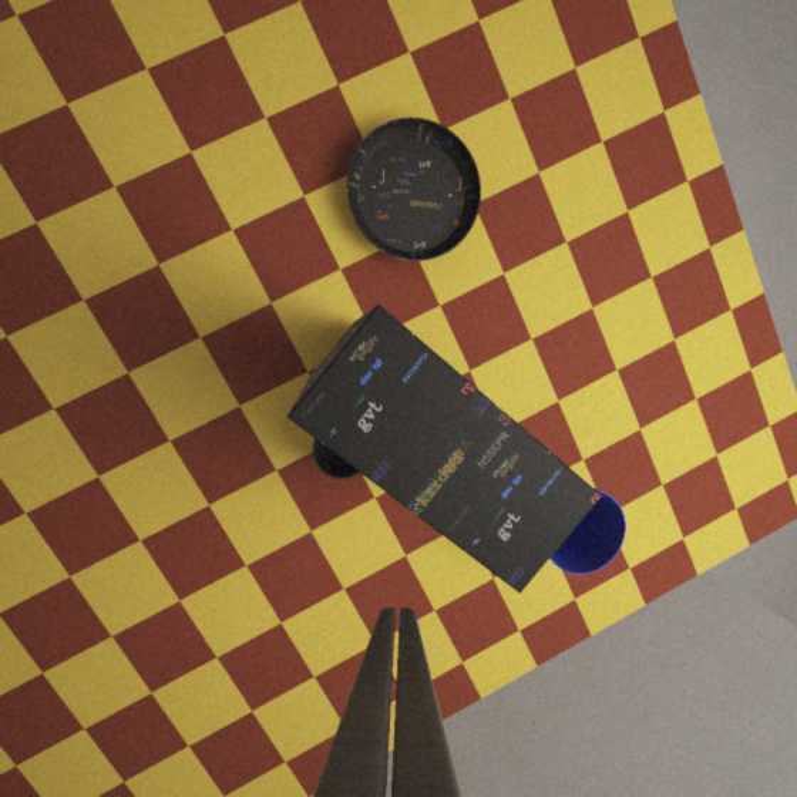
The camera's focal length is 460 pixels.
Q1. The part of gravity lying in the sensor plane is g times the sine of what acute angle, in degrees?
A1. 11°

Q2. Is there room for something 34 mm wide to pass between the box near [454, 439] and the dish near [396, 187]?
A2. yes

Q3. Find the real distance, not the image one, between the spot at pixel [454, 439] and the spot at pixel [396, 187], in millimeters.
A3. 230 mm

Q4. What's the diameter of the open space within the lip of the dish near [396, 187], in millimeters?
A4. 91 mm

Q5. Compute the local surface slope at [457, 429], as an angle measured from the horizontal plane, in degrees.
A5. 0°

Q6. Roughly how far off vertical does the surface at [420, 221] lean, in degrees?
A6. 90°

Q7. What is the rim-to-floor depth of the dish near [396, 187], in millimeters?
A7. 13 mm

